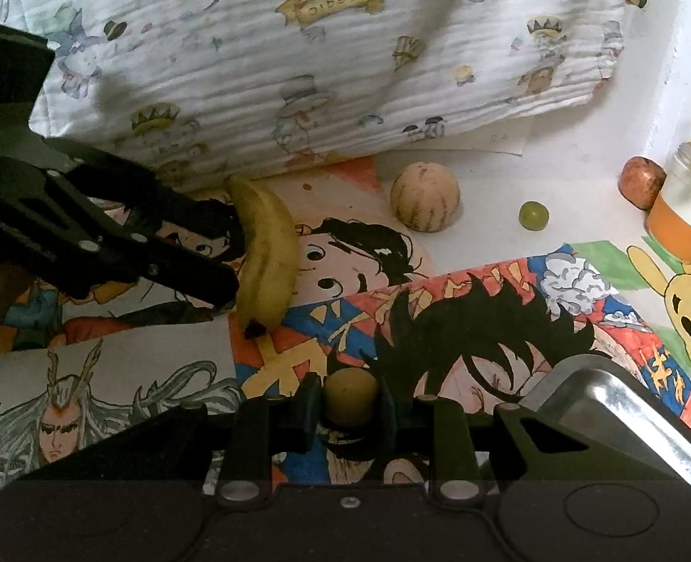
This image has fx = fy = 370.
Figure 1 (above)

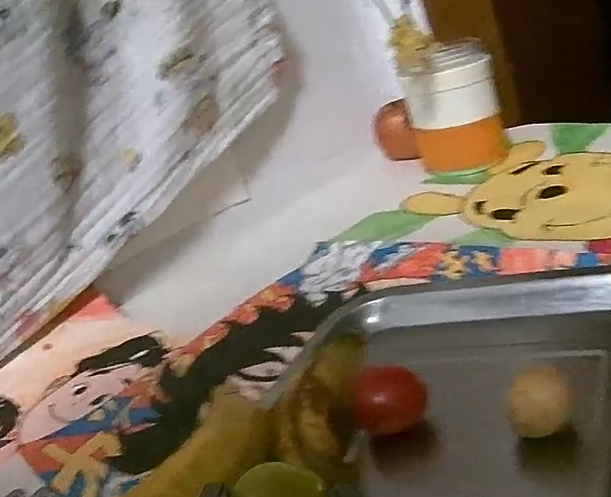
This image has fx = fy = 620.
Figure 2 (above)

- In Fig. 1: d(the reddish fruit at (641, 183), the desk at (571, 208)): 11.9 cm
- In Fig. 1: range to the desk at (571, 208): 31.7 cm
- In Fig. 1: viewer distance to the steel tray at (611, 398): 16.4 cm
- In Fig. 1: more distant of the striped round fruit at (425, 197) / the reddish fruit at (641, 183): the reddish fruit
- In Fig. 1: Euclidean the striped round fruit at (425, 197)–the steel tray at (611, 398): 17.9 cm
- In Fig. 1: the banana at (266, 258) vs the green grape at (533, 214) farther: the green grape
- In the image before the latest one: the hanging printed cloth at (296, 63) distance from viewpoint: 21.6 cm
